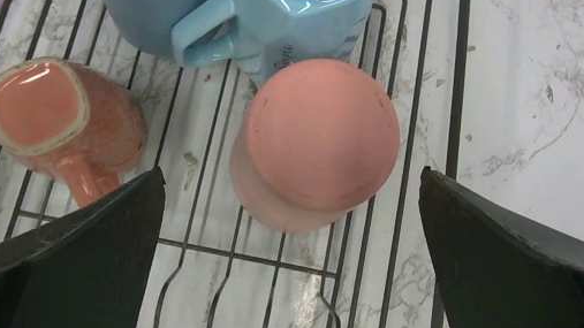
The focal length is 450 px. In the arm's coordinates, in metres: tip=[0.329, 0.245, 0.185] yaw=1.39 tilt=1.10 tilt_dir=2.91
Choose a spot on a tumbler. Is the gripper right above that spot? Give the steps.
Tumbler: at (320, 136)
Going straight down, the gripper lands at: (285, 187)
Gap right in the picture ≈ 0.014 m
Gap up in the picture ≈ 0.019 m
Picture right, in the arm's axes = (cos(yaw), sin(yaw)) = (cos(1.39), sin(1.39)) = (0.180, 0.984)
Picture up, in the arm's axes = (-sin(yaw), cos(yaw)) = (-0.984, 0.180)
Move = gap right · picture right + gap up · picture up = 0.014 · (0.180, 0.984) + 0.019 · (-0.984, 0.180) = (-0.016, 0.017) m
Goal = tip + move = (0.329, 0.245) + (-0.016, 0.017) = (0.313, 0.262) m
Length of the move = √((-0.016)² + 0.017²) = 0.023 m
Lined up (within 0.02 m)? 0.023 ≥ 0.02, so no
